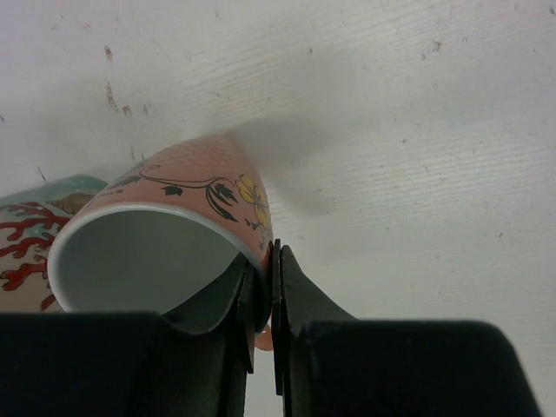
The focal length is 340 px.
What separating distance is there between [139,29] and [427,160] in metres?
0.21

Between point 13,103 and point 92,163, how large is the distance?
0.230 ft

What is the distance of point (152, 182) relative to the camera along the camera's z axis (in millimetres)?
117

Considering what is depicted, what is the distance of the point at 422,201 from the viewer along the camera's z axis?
0.774 feet

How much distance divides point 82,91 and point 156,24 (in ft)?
0.25

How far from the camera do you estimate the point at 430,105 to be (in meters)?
0.21

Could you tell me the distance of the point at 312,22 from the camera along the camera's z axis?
0.665ft

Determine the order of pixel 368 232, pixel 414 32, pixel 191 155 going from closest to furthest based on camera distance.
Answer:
pixel 191 155 < pixel 414 32 < pixel 368 232

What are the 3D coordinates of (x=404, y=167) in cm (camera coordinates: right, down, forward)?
(8.2, -3.0, 22.9)

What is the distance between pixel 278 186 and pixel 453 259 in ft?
0.46

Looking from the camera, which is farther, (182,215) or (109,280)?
(109,280)

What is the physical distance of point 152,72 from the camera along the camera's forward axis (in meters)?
0.23

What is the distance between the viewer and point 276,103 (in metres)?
0.23

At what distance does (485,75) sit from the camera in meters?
0.20

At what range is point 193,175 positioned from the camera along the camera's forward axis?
12.5 centimetres

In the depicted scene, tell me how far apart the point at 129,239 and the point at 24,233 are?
0.260ft

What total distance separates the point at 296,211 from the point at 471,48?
15.0 cm

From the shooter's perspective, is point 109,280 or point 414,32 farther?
point 414,32

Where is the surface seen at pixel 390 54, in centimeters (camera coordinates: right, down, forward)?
(6.5, -9.5, 20.3)

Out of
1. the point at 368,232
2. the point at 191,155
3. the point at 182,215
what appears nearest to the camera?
the point at 182,215

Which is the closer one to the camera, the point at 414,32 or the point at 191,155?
the point at 191,155

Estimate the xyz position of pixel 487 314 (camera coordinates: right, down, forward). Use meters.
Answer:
(0.161, 0.082, 0.264)

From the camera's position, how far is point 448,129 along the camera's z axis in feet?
0.71
